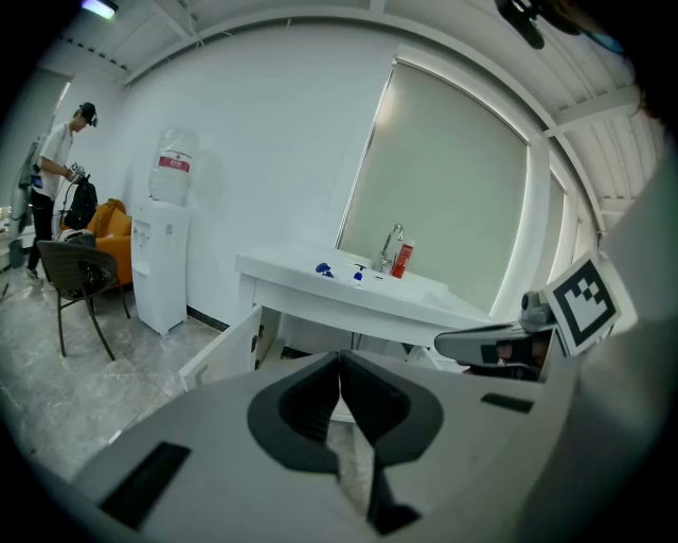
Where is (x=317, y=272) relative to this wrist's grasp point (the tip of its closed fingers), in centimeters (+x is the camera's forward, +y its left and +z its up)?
(33.5, 6.7, 5.6)

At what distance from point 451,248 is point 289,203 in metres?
1.117

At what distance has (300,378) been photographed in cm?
6.6

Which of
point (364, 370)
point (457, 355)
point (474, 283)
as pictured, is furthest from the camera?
point (474, 283)

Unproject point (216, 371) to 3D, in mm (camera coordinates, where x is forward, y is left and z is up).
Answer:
(265, 265, -215)

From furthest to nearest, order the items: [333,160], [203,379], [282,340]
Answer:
[282,340]
[333,160]
[203,379]

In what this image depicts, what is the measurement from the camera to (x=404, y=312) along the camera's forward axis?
417 mm

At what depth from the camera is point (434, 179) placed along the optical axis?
0.915 m

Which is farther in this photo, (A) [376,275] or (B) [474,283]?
(B) [474,283]

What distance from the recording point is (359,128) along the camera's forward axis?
743 mm

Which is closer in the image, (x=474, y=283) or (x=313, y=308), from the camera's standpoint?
(x=313, y=308)

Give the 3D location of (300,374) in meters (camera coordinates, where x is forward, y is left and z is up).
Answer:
(0.070, 0.019, -0.050)

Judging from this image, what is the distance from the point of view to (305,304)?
429mm

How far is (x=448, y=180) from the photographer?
0.910m

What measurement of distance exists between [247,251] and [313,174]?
637mm

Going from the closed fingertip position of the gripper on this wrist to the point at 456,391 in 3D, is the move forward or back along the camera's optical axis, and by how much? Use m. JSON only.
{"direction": "back", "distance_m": 0.064}

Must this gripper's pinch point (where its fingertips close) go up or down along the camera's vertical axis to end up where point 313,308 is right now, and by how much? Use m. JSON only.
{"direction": "down", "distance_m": 0.044}

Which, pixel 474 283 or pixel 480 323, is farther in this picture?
pixel 474 283

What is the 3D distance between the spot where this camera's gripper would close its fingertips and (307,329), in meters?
0.948

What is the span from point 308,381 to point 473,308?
925 mm

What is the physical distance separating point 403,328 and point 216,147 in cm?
143.0

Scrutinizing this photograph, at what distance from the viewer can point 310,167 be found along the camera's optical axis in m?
0.790

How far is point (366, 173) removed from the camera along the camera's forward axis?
0.929 metres

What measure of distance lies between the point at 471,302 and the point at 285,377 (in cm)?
152.4

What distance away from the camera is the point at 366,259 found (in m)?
0.915

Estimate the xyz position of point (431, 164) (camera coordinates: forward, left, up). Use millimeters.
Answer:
(894, -645, 749)

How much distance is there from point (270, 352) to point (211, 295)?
24.30 inches
